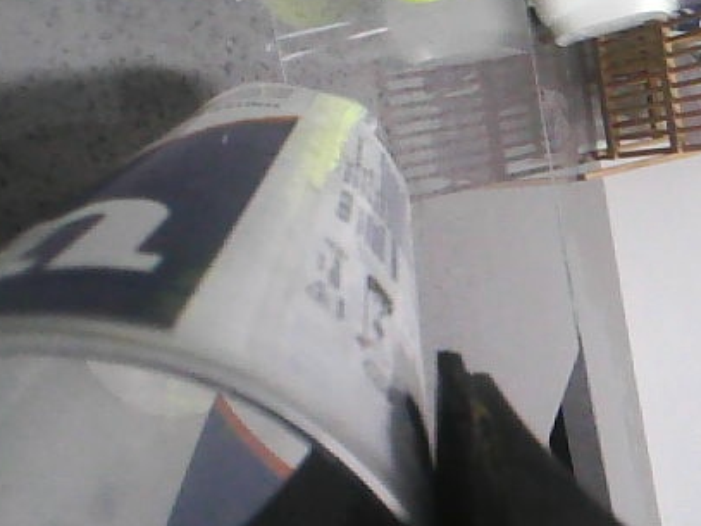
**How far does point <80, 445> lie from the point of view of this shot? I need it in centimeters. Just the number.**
16.6

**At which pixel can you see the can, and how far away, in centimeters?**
<209, 294>, 9.8 cm

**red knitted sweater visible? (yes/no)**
no

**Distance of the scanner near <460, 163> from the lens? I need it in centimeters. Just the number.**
scanner not found

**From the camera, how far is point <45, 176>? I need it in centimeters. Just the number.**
21.6

